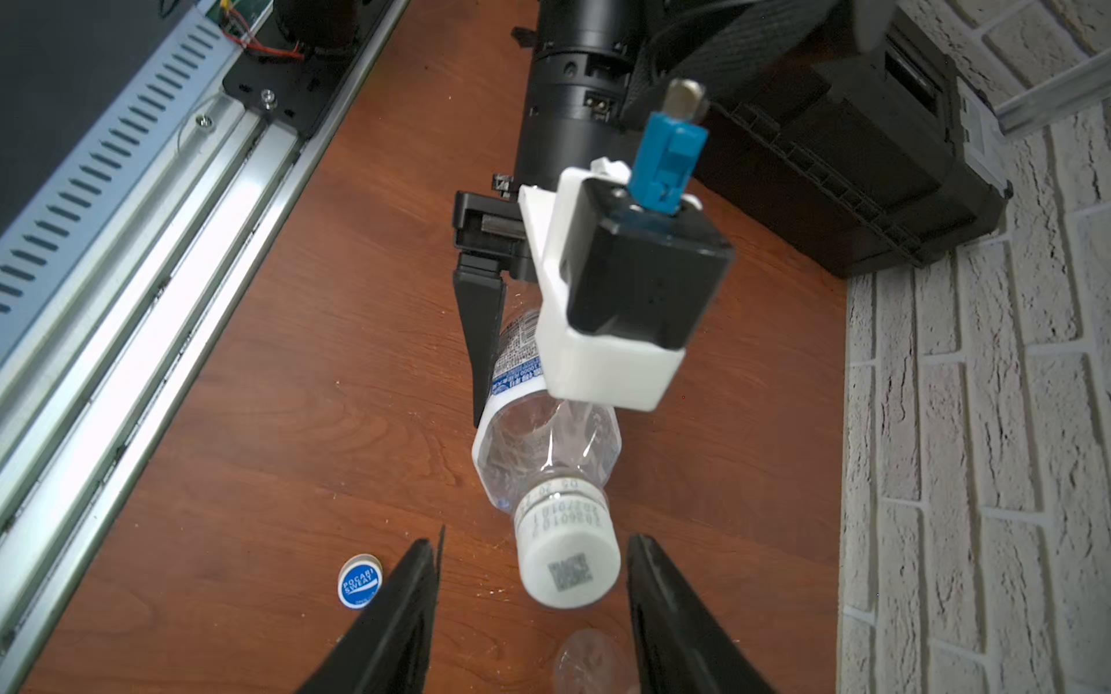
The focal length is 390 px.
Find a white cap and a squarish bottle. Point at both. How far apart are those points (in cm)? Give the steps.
White cap: pixel (569, 553), depth ~ 10.4 cm
Squarish bottle: pixel (534, 478), depth ~ 12.2 cm
Difference in the image plane ~ 1.6 cm
Depth difference = 12.2 - 10.4 = 1.8 cm
Straight-line distance = sqrt(difference in the image plane**2 + depth difference**2) = sqrt(1.6**2 + 1.8**2) = 2.4 cm
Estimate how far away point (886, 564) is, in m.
0.473
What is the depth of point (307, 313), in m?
0.314
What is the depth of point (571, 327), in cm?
8.4
